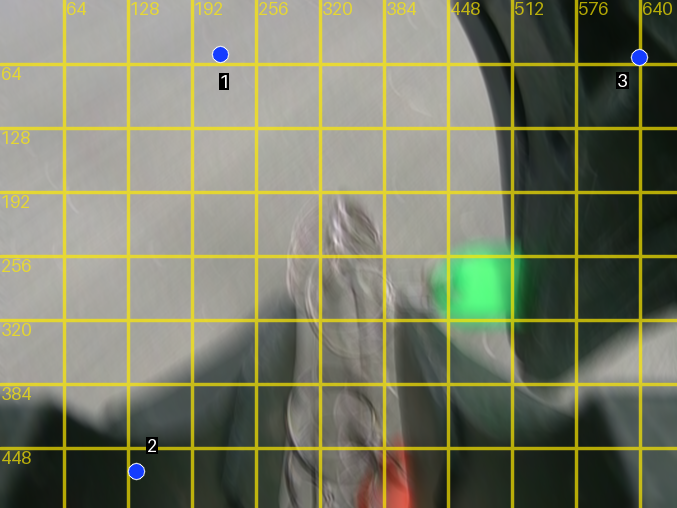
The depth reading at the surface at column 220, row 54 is 42 cm.
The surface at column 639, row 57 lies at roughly 9 cm from the camera.
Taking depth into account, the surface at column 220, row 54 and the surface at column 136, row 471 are 41 cm apart.
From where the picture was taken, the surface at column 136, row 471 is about 5 cm away.
